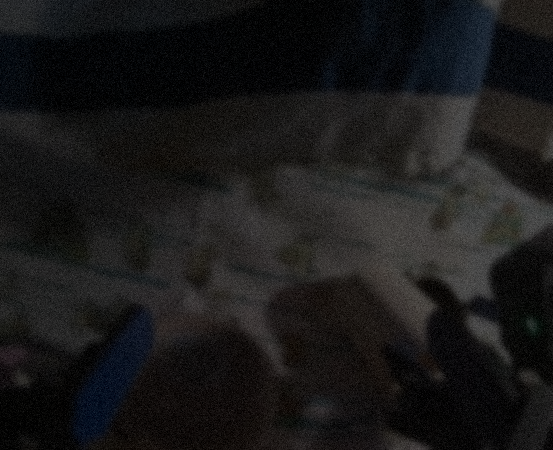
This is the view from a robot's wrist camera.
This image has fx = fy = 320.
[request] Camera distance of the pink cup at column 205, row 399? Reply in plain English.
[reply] The pink cup at column 205, row 399 appears at a camera distance of 12.0 centimeters.
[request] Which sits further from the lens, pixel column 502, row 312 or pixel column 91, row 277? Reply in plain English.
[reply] Between pixel column 91, row 277 and pixel column 502, row 312, the object deeper in the scene is pixel column 91, row 277.
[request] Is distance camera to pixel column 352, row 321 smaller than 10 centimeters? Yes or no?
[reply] no
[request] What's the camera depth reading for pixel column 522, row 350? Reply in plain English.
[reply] The photo places pixel column 522, row 350 at a depth of 9.7 centimeters.
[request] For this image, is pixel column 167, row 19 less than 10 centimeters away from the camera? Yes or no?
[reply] no
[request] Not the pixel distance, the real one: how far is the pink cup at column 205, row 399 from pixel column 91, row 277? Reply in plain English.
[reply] Between the pink cup at column 205, row 399 and pixel column 91, row 277, the distance is 22.1 centimeters.
